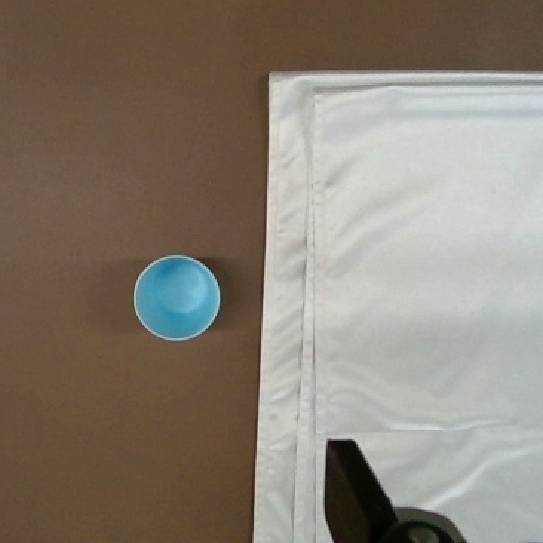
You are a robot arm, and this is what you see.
Which half, bottom or top, does the cloth at 465,290 occupy after the frame is given a three-quarter turn anticlockwise? Answer: bottom
Left or right: which direction should I push the blue cup to widen its gap from the photo's centre line? Answer: left
